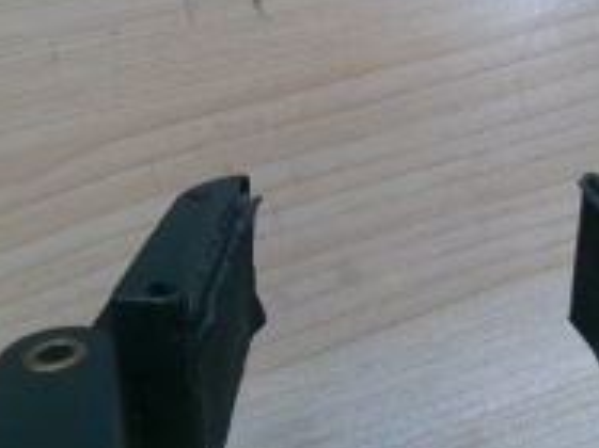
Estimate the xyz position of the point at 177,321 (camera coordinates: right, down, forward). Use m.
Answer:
(-0.012, 0.010, 0.072)

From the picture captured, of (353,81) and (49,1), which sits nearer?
(353,81)

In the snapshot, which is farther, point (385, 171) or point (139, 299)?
point (385, 171)

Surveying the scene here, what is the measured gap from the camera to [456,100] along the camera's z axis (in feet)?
0.625

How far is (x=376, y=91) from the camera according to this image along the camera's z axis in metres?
0.194

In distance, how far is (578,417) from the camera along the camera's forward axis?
142 mm

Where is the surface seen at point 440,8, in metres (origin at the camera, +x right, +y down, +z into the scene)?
(0.044, -0.067, 0.211)

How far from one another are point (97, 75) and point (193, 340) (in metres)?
0.150

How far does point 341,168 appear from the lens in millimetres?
180

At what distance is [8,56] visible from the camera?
212mm

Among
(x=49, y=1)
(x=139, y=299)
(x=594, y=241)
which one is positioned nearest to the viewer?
(x=139, y=299)

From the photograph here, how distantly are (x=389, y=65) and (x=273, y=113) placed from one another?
1.46 inches

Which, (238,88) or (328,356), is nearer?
(328,356)

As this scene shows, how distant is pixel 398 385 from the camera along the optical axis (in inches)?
5.84

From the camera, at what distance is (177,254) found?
0.081m

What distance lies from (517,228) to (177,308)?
0.115 meters

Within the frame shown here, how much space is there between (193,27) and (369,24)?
0.177 ft

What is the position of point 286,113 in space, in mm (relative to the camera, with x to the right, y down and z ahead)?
(-3, -31, 192)

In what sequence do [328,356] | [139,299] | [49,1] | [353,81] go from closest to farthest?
[139,299]
[328,356]
[353,81]
[49,1]

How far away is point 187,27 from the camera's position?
21.4 cm

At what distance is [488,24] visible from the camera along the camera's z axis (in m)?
0.207

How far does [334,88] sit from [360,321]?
7.2 centimetres
